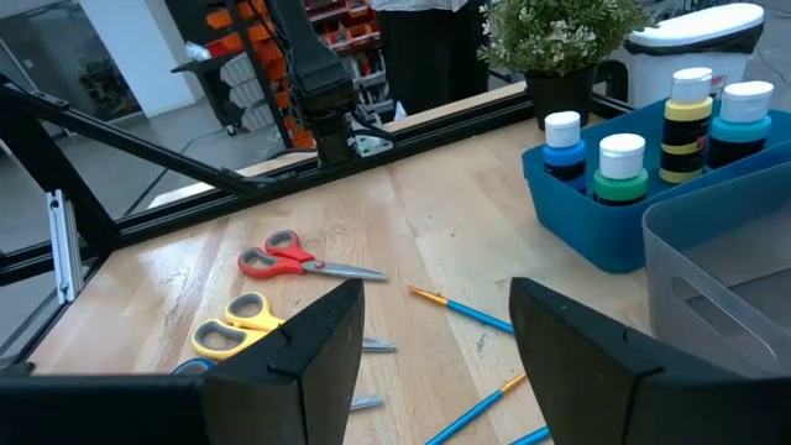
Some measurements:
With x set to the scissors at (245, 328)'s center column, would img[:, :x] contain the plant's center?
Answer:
no
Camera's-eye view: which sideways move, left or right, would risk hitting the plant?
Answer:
right
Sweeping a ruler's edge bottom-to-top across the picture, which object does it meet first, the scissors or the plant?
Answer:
the scissors
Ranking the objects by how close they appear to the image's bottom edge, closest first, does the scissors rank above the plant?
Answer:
yes
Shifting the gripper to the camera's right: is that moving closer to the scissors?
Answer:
no
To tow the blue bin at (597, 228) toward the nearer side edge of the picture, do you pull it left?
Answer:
no
